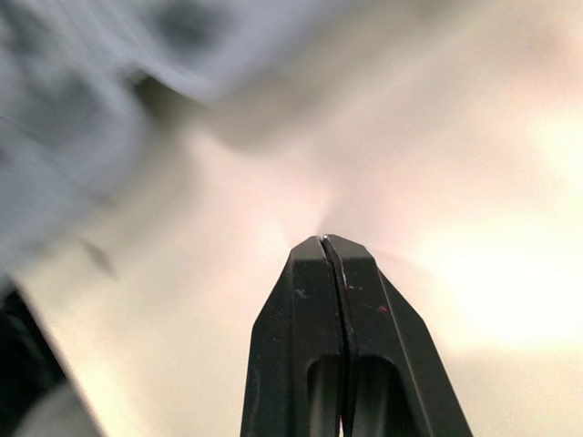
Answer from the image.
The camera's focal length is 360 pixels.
(1) How far off is the surface at (392, 47) from whoever took this picture? Give it in centimeters. Round it.
Solution: I'd estimate 10 centimetres.
(2) Let me know the depth of the surface at (332, 86). Give it in centimeters. Round it.
Solution: 10 centimetres or so.
(3) Checking: how far is the surface at (279, 45) from my camera right now? Give it in centimeters. Round it.
Solution: About 10 centimetres from the camera.
(4) What distance separates the surface at (415, 124) from the camera? Give it in centimeters. Round it.
Solution: I'd estimate 10 centimetres.
(5) distance camera the surface at (48, 67)
Give it in centimeters. Round it.
Solution: Somewhere near 10 centimetres.
(6) Camera-to-surface at (86, 329) range? Give it in centimeters. Round it.
Solution: Around 11 centimetres.
